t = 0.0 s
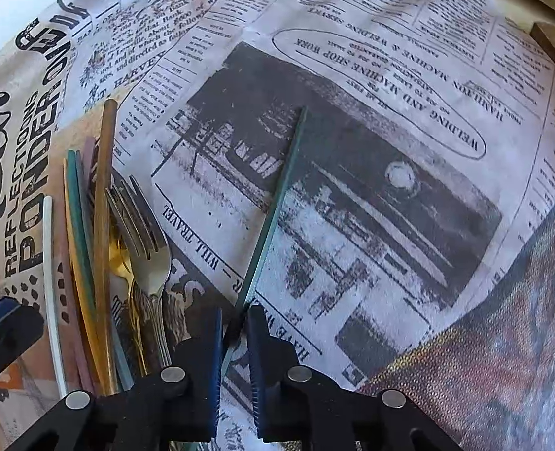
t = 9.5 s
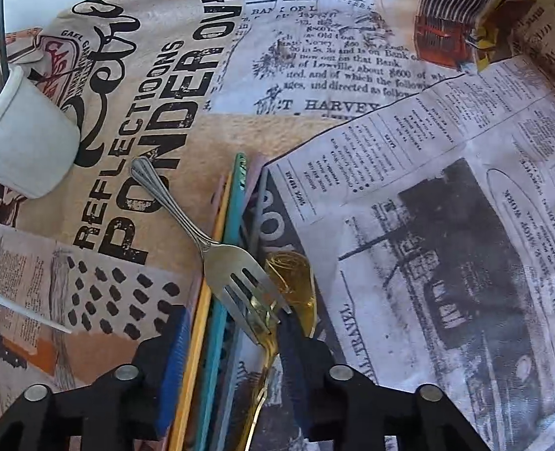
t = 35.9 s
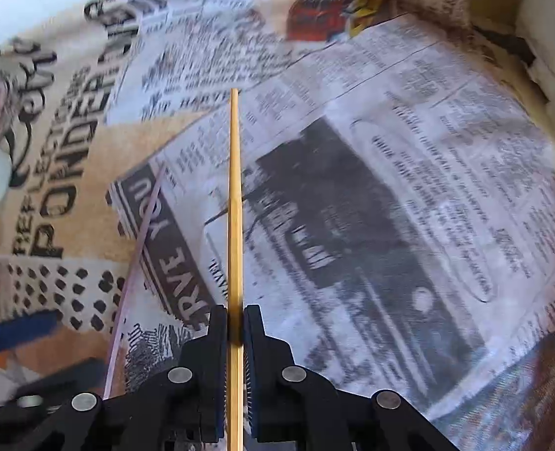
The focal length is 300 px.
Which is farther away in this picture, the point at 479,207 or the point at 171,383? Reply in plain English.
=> The point at 479,207, it's more distant.
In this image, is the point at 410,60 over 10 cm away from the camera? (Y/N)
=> Y
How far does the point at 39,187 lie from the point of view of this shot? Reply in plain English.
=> Approximately 19.9 cm.
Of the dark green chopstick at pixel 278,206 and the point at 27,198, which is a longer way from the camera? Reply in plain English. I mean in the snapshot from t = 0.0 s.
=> I'd go with the point at 27,198.
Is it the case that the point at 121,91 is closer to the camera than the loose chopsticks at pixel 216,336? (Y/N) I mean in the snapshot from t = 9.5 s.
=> N
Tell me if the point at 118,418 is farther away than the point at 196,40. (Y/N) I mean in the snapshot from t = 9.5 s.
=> N
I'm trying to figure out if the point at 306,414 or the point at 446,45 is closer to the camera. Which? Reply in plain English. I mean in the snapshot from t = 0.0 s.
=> The point at 306,414, by the look of it.
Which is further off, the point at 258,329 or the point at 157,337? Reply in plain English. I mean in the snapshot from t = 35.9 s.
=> The point at 157,337 is farther.
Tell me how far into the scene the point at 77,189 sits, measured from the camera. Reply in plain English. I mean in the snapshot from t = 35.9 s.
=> Looks like 19.1 cm.
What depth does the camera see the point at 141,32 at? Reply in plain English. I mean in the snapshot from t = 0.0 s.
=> Estimated at 20.0 cm.
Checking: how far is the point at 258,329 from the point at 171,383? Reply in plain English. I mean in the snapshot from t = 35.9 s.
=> I'd say 3.9 cm.
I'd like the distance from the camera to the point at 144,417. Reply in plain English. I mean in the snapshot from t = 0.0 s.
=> Roughly 5.6 cm.
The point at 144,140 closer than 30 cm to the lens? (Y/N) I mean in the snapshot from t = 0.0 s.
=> Y
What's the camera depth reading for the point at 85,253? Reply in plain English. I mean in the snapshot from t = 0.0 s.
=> It's roughly 14.8 cm from the lens.
